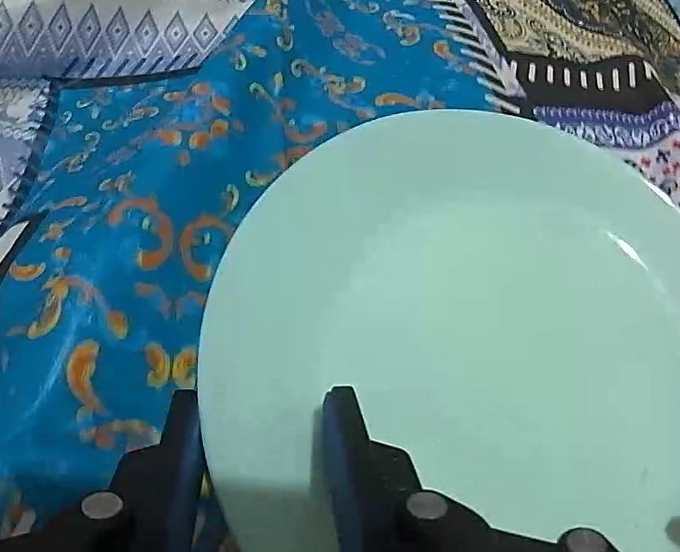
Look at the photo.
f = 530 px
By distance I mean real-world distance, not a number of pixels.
The distance from the spot at pixel (657, 442) to the spot at pixel (142, 525) is 5 inches.
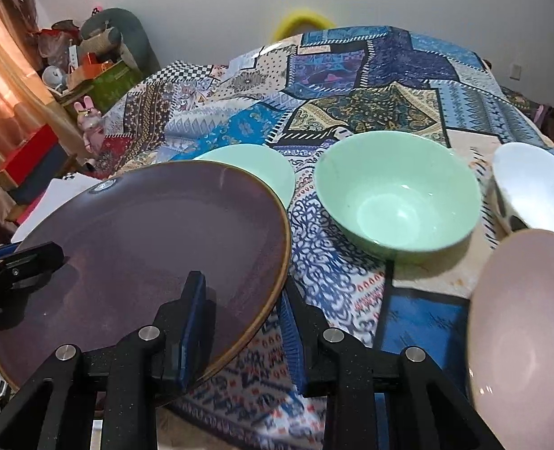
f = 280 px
The distance from the spot at pixel (260, 294) to the spot at pixel (130, 129) is 35 inches.
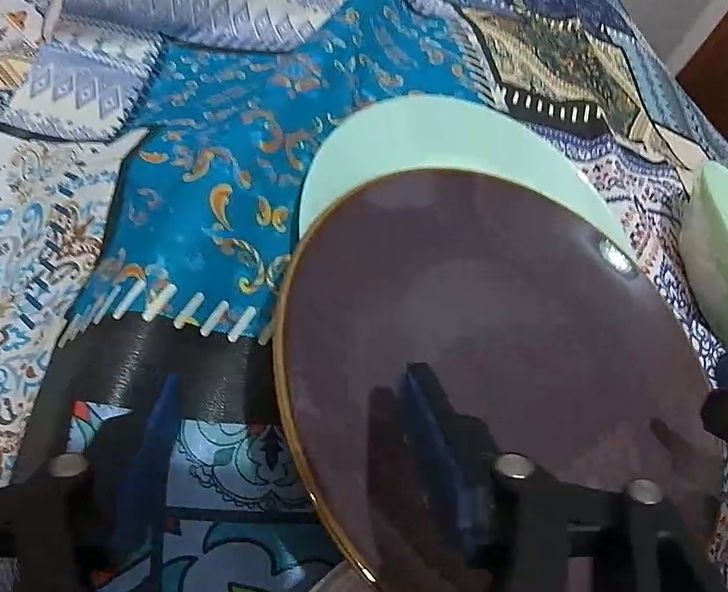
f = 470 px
The distance from the spot at pixel (42, 314) to the spot at pixel (102, 401) is 3 inches.
